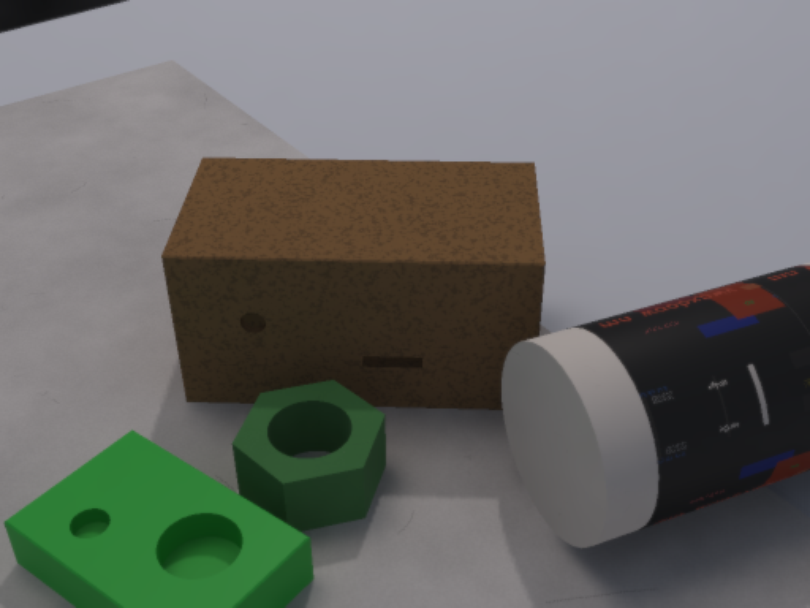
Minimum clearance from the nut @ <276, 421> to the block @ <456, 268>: 11 mm
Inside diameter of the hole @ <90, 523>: 11 mm
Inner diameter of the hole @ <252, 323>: 8 mm
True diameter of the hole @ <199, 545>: 22 mm
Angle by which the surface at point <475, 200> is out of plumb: 90 deg
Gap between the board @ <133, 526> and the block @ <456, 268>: 31 mm
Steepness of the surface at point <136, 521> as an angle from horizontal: 0 deg
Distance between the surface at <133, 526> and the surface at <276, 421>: 52 mm
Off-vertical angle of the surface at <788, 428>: 18 deg
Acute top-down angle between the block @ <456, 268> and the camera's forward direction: 87 deg
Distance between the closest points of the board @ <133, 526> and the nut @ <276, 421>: 7 mm
